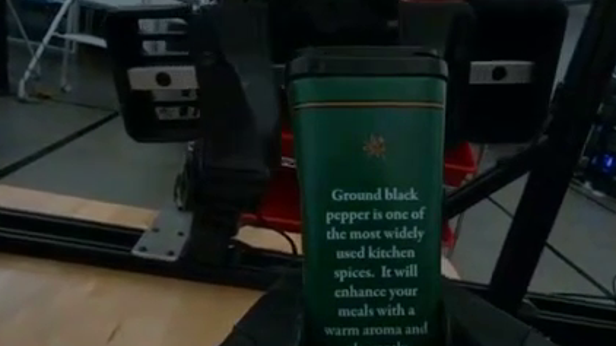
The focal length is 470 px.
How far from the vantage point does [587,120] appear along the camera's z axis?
491 millimetres

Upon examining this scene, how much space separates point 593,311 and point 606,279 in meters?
2.713

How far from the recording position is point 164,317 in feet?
1.501

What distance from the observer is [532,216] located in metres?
0.529

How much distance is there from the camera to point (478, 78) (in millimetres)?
200

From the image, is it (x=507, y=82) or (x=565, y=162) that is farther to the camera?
(x=565, y=162)

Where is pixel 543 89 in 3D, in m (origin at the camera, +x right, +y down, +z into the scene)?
(0.101, -0.035, 0.200)

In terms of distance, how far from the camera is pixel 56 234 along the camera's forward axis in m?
0.547

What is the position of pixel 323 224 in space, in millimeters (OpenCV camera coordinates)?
(3, 9, 85)

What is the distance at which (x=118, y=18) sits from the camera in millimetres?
196

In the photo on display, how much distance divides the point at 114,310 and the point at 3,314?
0.296 ft

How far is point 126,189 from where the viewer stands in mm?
2884

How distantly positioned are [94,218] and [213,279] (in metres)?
0.199

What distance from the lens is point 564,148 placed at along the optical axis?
50.1 cm

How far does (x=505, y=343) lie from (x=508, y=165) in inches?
19.32

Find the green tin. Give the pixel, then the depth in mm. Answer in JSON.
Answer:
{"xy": [371, 215], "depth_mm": 84}

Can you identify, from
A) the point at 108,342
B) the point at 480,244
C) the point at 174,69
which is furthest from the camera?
the point at 480,244
